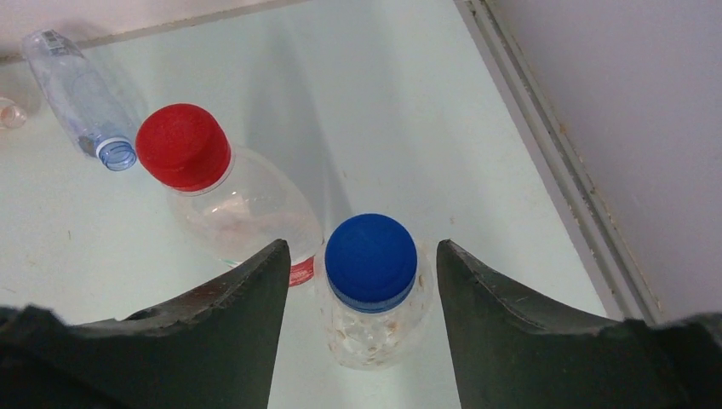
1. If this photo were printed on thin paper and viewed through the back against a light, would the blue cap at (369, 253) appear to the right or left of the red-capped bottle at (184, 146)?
left
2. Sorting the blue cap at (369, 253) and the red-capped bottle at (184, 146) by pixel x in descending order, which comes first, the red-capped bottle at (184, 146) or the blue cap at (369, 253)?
the blue cap
